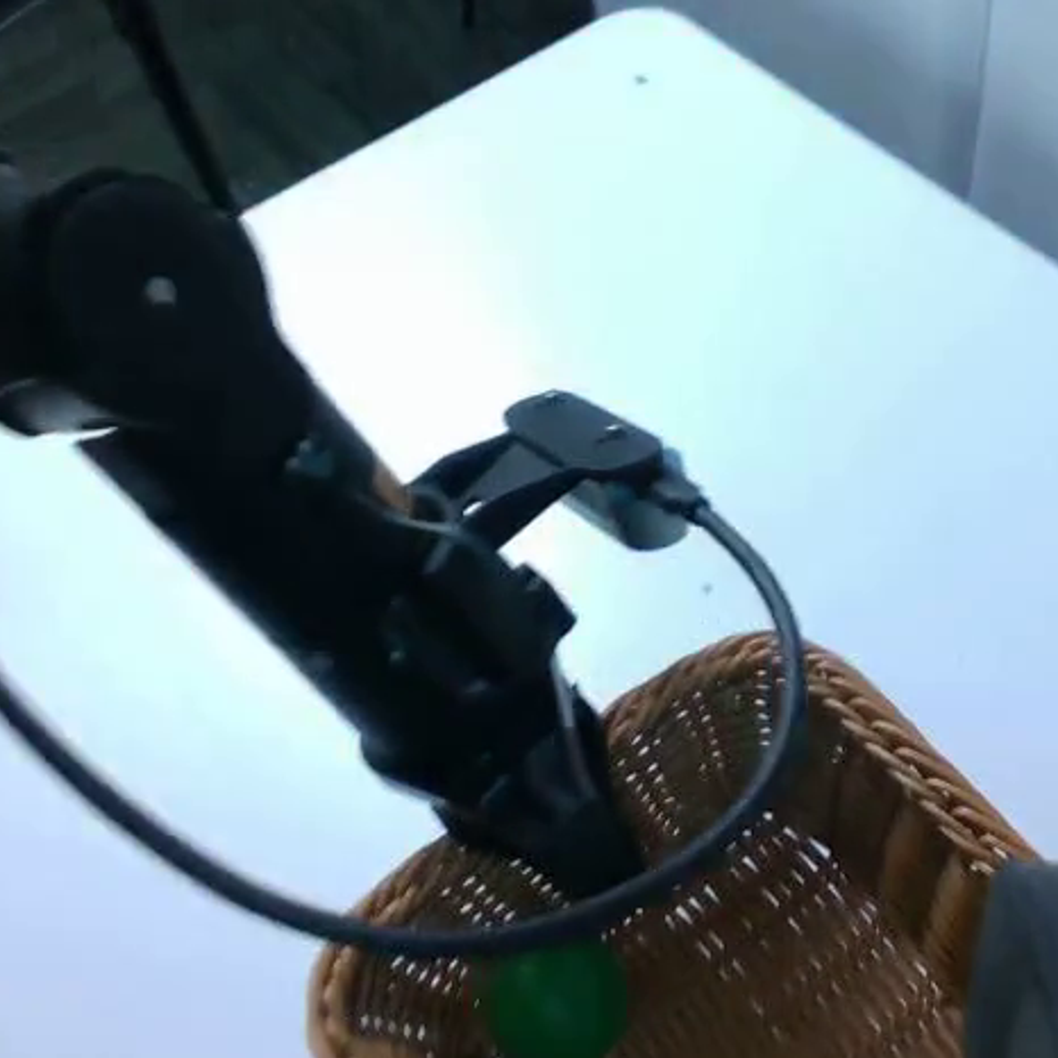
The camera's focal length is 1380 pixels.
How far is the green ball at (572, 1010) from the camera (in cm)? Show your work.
Actual span ≈ 5.0 cm
Endpoints: (489, 1024), (628, 1001)
Span in pixels = √((628 - 489)² + (1024 - 1001)²) = 141 px
Distance = focal length · actual span / span in pixels = 1380 · 5.0 / 141 = 48.9 cm
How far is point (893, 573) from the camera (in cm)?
61.1
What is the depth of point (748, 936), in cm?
51.4
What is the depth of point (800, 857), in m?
0.527
